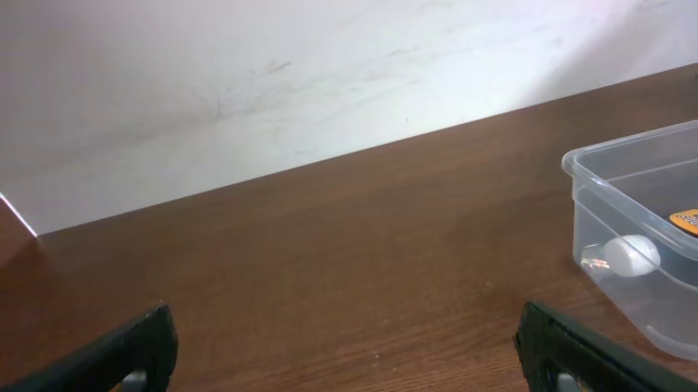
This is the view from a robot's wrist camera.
1. Distance from the jaw tips to the container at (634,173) along the approach axis?
191 mm
2. how far sideways is the container from the tool tip
229 mm right
